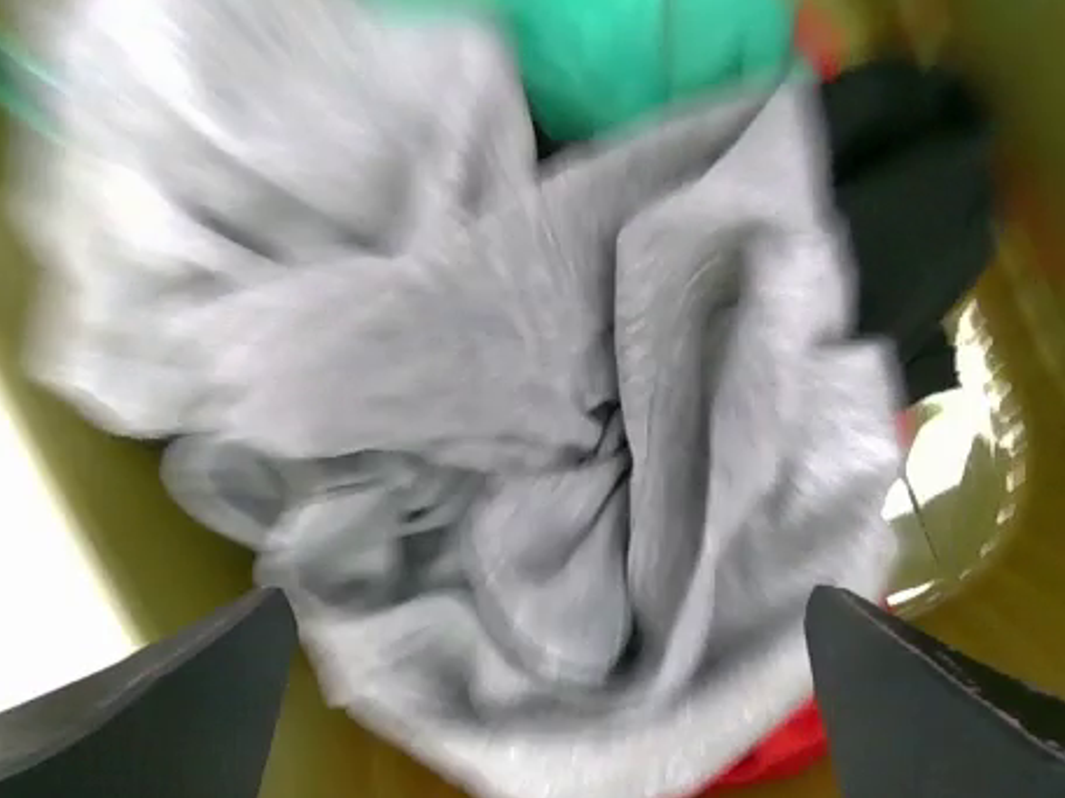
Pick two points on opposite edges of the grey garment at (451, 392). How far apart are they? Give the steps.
Actual size: about 22.3 cm
Edge pixels: (53, 275), (882, 520)
Apparent size = sqrt((882 - 53)^2 + (520 - 275)^2) = 864 px
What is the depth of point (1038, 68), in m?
0.24
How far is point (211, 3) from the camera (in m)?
0.22
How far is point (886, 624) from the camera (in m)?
0.12
